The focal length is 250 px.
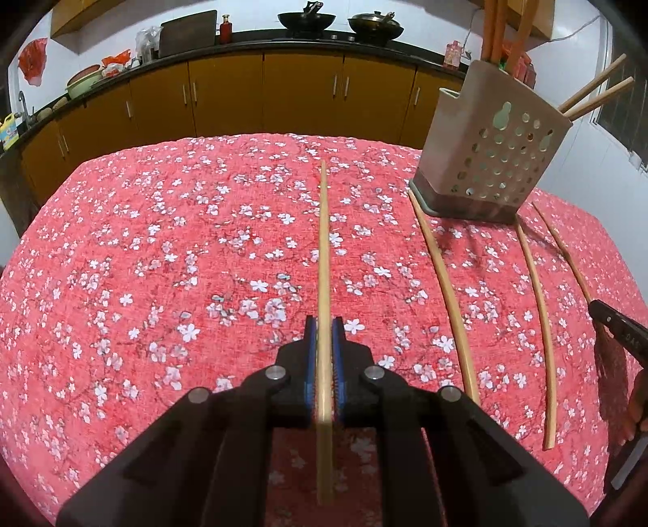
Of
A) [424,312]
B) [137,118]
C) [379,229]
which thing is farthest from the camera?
[137,118]

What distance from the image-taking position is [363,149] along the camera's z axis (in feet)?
0.88

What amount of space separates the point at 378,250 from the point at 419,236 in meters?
0.04

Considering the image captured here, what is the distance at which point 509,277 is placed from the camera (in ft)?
0.55

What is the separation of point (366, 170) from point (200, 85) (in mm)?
1189

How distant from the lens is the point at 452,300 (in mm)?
142

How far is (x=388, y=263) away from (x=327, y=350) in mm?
79

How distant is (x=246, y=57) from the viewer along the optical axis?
2.642 ft

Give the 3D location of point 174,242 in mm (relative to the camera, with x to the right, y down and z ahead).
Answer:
(-107, -16, 156)

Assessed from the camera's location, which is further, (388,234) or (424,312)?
(388,234)

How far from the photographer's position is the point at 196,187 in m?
0.20

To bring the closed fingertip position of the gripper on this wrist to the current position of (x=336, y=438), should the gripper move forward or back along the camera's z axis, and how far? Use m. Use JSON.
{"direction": "back", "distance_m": 0.037}

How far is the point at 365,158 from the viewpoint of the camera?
254mm

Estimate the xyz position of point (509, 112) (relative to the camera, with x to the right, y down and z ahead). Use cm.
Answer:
(13.6, -11.1, 11.8)

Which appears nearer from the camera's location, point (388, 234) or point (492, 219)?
point (388, 234)

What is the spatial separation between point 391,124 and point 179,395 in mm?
1419

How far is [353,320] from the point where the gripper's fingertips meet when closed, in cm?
1.8

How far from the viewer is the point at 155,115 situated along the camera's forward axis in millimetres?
925

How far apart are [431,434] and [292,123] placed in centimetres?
133.3

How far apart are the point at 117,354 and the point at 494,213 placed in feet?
1.07

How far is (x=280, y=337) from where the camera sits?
123 millimetres

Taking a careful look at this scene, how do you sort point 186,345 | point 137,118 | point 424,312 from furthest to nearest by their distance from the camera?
point 137,118
point 424,312
point 186,345

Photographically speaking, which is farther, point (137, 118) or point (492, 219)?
point (137, 118)

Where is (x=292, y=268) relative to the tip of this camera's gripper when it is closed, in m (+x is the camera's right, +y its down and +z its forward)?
(-0.019, -0.032, 0.022)

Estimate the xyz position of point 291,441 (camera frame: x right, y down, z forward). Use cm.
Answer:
(-1.4, 7.9, 9.1)

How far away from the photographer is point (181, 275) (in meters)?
0.14

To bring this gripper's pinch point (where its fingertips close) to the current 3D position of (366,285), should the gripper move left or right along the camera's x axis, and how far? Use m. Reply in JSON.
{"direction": "right", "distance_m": 0.027}
